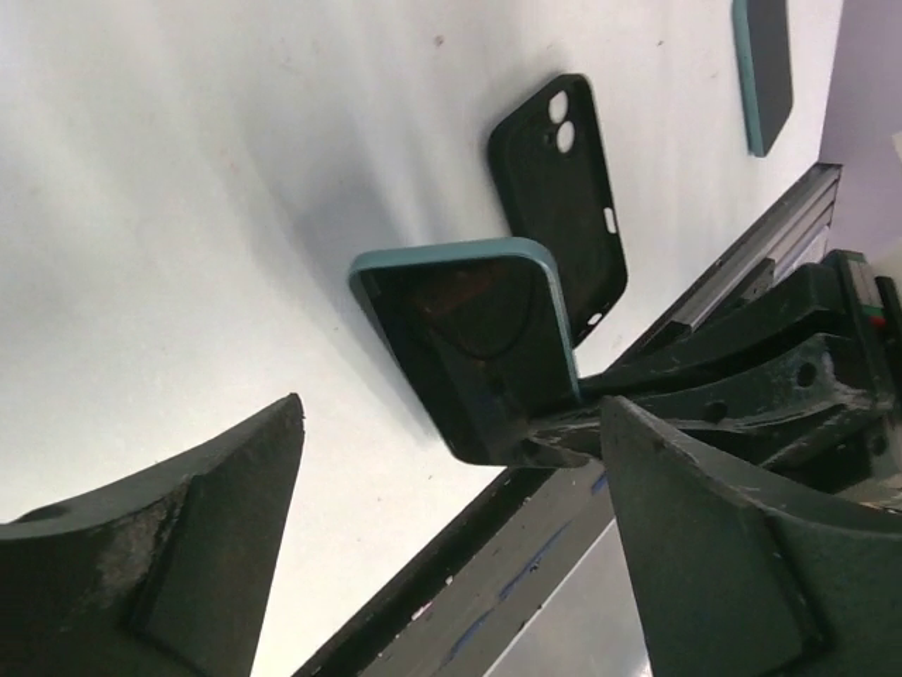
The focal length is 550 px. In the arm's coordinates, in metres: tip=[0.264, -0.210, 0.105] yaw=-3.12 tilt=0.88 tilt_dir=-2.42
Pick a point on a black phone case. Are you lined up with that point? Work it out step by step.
Black phone case: at (555, 196)
Where the gripper would land if lowered vertically: (284, 325)
Error right in the image: about 0.164 m
Error up in the image: about 0.036 m
Image right, in the arm's axes = (cos(yaw), sin(yaw)) = (cos(-3.12), sin(-3.12)) = (-1.000, -0.022)
Image up, in the arm's axes = (-sin(yaw), cos(yaw)) = (0.022, -1.000)
Move = error right * image right + error up * image up = 0.164 * (-1.000, -0.022) + 0.036 * (0.022, -1.000) = (-0.163, -0.040) m
Target = tip + move = (0.264, -0.210) + (-0.163, -0.040) = (0.101, -0.250) m
Length of the move = sqrt((-0.163)^2 + (-0.040)^2) = 0.168 m
Lined up (within 0.02 m)? 0.168 >= 0.02, so no
